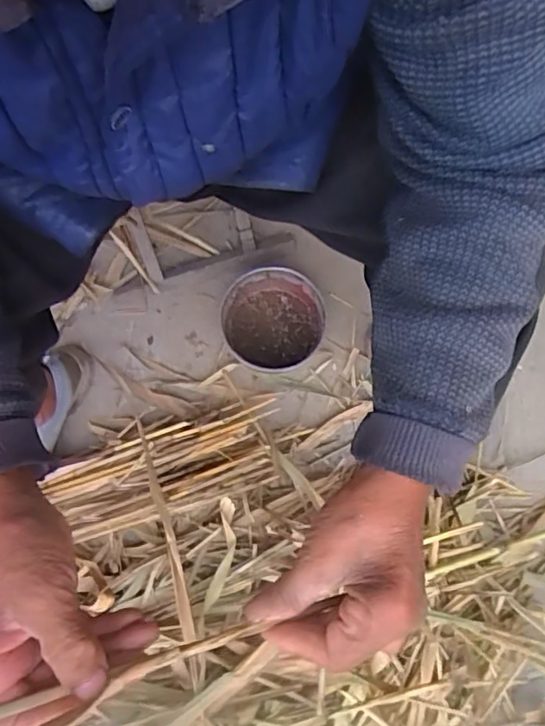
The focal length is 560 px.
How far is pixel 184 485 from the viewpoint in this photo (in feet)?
2.599

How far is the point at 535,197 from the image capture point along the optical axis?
1.094 ft

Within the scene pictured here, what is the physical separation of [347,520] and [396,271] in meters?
0.163

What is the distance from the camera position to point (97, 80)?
287 mm

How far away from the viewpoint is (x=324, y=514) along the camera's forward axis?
0.326 metres

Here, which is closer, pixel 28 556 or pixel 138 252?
pixel 28 556

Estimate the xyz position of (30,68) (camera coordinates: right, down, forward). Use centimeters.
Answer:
(-11.2, -13.7, 25.8)

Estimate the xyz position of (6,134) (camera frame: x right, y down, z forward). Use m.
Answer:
(-0.140, -0.121, 0.293)

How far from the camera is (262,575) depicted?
0.742 m

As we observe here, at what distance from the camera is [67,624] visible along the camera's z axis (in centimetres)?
27.7

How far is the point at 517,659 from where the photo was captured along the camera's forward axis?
2.391ft

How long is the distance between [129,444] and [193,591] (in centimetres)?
22.0

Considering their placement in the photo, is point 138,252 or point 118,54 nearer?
point 118,54

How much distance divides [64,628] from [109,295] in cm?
71.3

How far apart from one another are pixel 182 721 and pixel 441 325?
23.72 inches

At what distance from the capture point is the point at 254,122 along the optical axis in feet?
1.082

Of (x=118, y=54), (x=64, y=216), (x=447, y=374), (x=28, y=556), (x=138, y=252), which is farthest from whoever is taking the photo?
(x=138, y=252)

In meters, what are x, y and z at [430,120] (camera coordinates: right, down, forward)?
(0.092, -0.141, 0.324)

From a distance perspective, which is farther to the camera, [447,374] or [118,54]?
[447,374]

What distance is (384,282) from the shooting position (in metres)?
0.378

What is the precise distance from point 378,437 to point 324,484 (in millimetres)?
503

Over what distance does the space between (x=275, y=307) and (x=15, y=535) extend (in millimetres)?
649

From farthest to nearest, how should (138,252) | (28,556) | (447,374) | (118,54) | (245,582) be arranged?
(138,252)
(245,582)
(447,374)
(28,556)
(118,54)
